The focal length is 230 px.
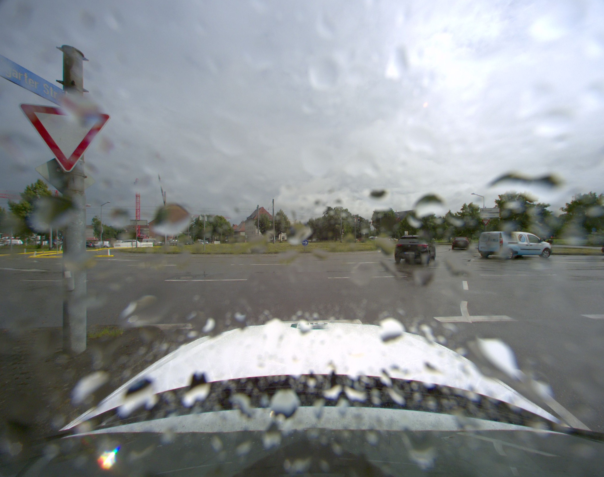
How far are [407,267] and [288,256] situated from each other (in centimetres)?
827

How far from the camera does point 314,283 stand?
7300 mm

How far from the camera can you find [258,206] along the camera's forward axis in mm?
50674

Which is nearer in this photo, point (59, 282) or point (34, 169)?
point (34, 169)

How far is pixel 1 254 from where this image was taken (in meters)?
27.4

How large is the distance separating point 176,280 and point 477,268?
12.9 m

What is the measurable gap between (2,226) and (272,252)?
233ft

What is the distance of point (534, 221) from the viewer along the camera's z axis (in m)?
36.7

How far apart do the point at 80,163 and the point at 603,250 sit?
26.2 meters

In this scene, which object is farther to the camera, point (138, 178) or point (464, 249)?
point (464, 249)

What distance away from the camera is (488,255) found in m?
16.0

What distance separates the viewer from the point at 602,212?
1927 inches

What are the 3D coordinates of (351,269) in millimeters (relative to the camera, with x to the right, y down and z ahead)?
(2095, 1483, 10427)

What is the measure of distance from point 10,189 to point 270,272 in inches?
295

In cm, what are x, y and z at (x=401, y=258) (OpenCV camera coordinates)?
(511, 112, 1208)

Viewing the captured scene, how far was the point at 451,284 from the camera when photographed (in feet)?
23.4

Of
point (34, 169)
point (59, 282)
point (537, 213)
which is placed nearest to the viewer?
point (34, 169)

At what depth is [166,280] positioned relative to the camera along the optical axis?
25.9 ft

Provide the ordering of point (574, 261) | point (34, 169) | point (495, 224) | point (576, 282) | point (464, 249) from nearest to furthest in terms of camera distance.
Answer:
point (34, 169) < point (576, 282) < point (574, 261) < point (464, 249) < point (495, 224)

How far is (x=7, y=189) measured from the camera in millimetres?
2469

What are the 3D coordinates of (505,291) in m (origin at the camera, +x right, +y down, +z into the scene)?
(5.43, 1.45, 6.17)

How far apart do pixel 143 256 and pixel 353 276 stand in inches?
683

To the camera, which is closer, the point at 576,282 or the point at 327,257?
the point at 576,282
